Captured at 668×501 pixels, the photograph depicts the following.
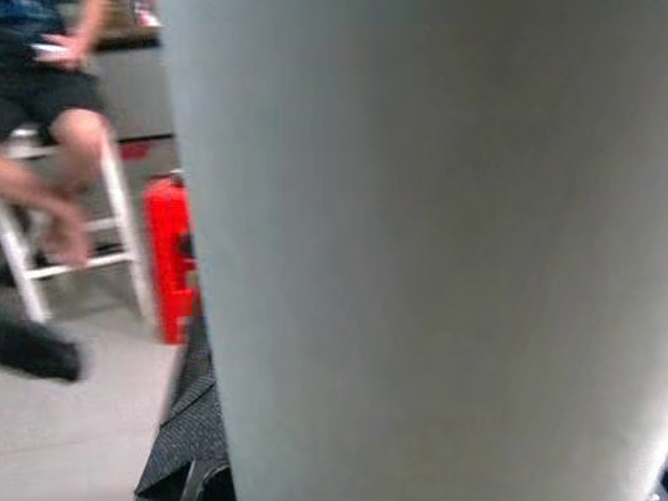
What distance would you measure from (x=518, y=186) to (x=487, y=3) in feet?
0.044

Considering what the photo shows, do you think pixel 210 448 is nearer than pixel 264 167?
No

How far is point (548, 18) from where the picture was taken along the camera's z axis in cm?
3.6

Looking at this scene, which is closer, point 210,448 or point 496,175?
point 496,175

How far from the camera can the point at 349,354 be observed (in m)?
0.049

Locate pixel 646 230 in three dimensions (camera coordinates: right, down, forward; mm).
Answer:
(26, -2, 43)

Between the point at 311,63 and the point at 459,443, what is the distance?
0.123 ft

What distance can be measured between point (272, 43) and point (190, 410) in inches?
2.19

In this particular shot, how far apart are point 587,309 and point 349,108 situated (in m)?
0.027

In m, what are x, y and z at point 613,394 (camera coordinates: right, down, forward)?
(0.027, 0.014, 0.050)

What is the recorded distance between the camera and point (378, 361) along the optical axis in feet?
0.159

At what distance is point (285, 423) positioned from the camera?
55mm

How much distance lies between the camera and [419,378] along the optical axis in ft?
0.159

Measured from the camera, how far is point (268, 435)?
5.7 cm

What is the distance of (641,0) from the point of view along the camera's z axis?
0.037 meters

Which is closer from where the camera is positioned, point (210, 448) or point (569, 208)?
point (569, 208)

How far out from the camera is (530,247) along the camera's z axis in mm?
43
